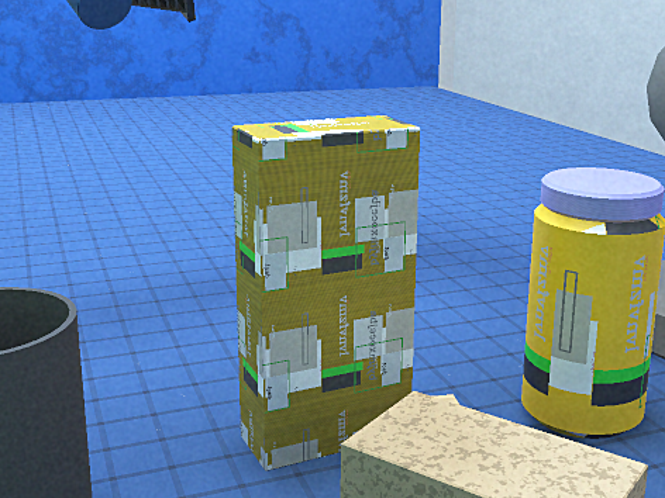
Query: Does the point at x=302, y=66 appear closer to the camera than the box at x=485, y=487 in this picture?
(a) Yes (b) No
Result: (b)
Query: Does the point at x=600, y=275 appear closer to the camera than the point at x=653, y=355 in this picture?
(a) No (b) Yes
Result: (b)
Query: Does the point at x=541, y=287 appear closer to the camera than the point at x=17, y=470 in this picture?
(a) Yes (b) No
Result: (b)
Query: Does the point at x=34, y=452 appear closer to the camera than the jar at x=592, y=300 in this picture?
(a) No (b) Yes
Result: (b)
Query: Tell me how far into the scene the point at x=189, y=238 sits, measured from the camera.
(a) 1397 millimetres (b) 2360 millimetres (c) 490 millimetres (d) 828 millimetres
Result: (d)
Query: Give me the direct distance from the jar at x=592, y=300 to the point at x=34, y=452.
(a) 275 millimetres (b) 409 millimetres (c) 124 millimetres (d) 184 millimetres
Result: (a)
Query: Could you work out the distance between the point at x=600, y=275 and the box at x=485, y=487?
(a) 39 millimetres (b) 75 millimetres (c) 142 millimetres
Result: (c)
